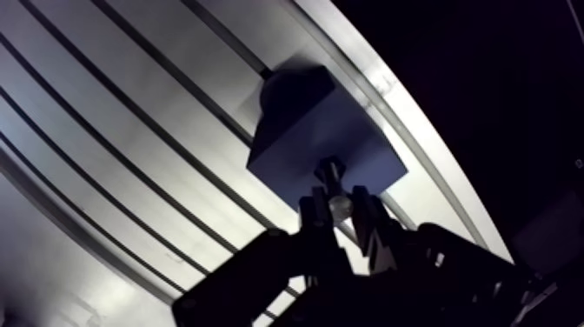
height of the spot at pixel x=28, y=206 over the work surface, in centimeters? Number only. 1.5
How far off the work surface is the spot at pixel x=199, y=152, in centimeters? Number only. 0.0
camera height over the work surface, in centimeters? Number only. 25.3
